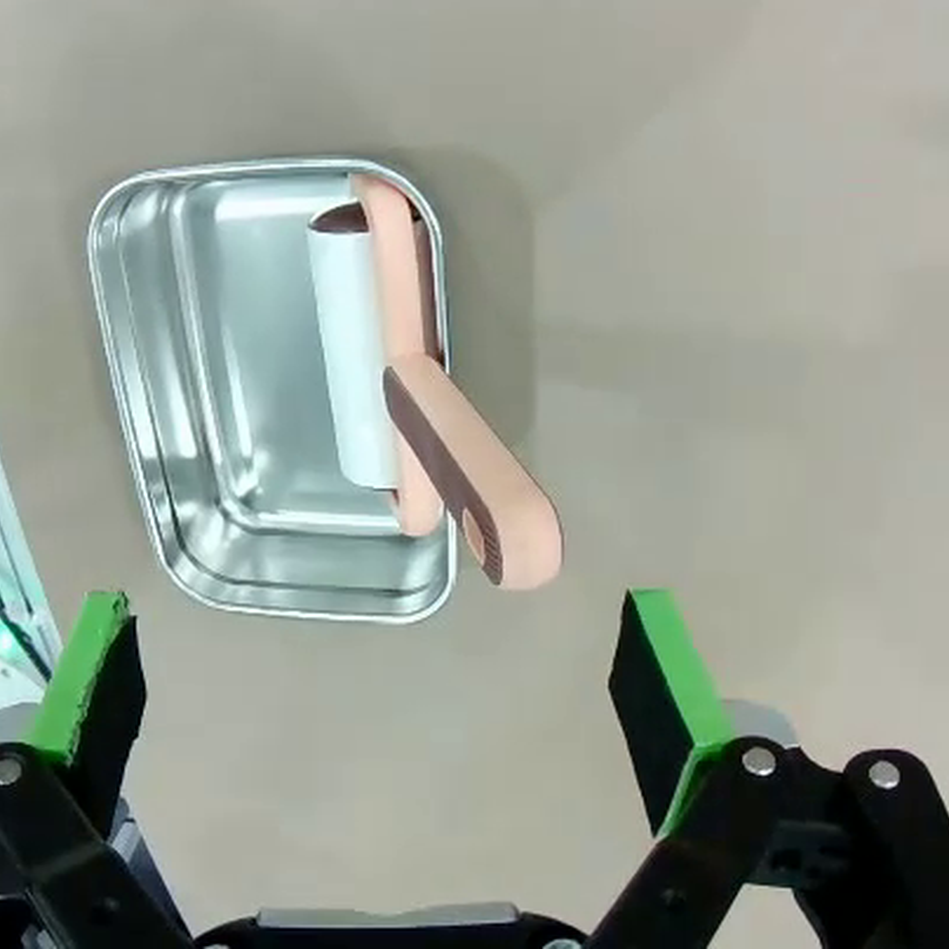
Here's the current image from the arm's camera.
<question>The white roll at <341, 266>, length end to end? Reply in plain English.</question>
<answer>Somewhere around 10.4 centimetres.</answer>
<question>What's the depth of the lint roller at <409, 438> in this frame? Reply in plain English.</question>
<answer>I'd estimate 25.9 centimetres.</answer>
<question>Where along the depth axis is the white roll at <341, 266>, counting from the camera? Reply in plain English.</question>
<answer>Roughly 28.5 centimetres.</answer>
